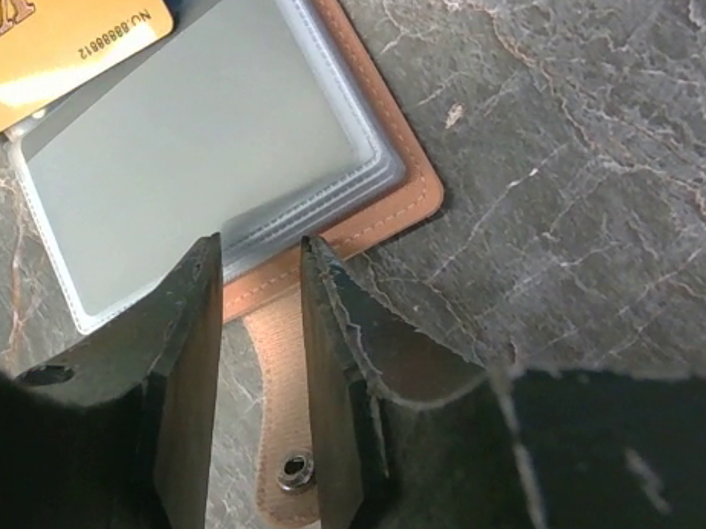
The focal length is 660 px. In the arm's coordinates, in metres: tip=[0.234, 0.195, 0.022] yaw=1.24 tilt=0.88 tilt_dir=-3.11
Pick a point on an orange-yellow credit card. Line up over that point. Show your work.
Orange-yellow credit card: at (69, 11)
Spot straight below the gripper: (265, 246)
Error right in the picture ≈ -0.051 m
Error up in the picture ≈ 0.056 m
Picture right, in the arm's axes = (cos(yaw), sin(yaw)) = (cos(1.24), sin(1.24)) = (0.325, 0.946)
Picture up, in the arm's axes = (-sin(yaw), cos(yaw)) = (-0.946, 0.325)
Move = error right * picture right + error up * picture up = -0.051 * (0.325, 0.946) + 0.056 * (-0.946, 0.325) = (-0.070, -0.030) m
New position = tip + move = (0.234, 0.195) + (-0.070, -0.030) = (0.164, 0.165) m
Length of the move = sqrt((-0.070)^2 + (-0.030)^2) = 0.076 m
Already lined up (within 0.02 m)? 0.076 >= 0.02, so no
